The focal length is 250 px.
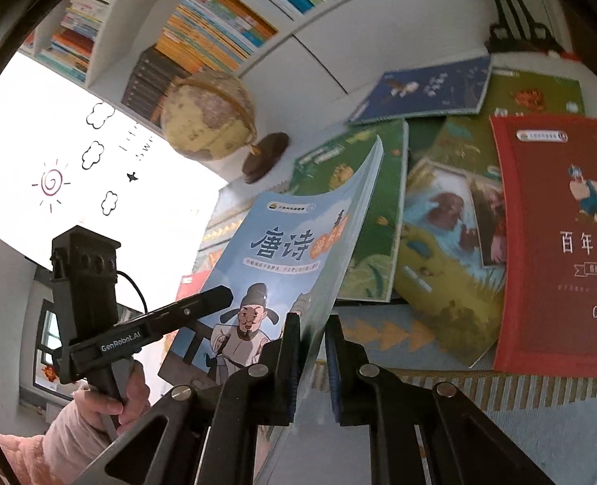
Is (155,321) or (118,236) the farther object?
(118,236)

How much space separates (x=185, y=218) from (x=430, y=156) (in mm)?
1841

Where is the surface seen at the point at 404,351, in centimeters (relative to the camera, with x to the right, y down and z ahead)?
(8.5, 8.7, 17.4)

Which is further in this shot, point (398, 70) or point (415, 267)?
point (398, 70)

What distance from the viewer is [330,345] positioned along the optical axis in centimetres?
9.3

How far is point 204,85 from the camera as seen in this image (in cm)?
34.1

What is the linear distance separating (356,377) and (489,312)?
0.431 feet

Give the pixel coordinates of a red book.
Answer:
[561, 246]

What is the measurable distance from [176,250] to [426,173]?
1.79 meters

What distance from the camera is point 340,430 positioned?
6.73 inches

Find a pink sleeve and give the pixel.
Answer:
(72, 439)

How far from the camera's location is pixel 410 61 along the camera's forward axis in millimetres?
336

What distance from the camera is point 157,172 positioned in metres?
1.64

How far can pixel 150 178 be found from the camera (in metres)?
1.60

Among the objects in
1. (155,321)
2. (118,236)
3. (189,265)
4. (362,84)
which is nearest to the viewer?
(155,321)

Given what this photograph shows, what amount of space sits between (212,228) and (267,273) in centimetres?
41.7

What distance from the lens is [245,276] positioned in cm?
20.7

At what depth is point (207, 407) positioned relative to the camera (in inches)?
2.47

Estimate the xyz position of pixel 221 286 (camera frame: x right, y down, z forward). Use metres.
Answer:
(-0.063, 0.035, 0.195)

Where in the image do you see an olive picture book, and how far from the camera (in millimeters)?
(439, 255), 179 millimeters
